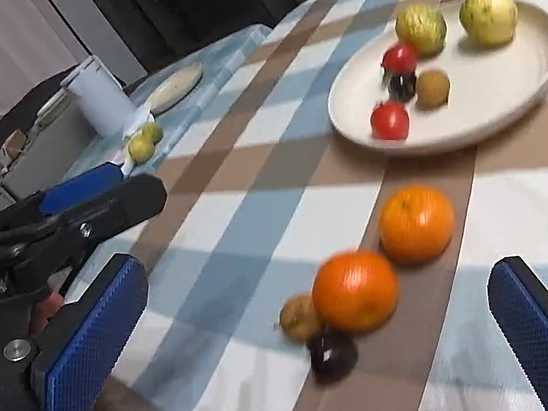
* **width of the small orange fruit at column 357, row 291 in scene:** 0.042 m
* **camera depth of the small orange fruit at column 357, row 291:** 0.185 m
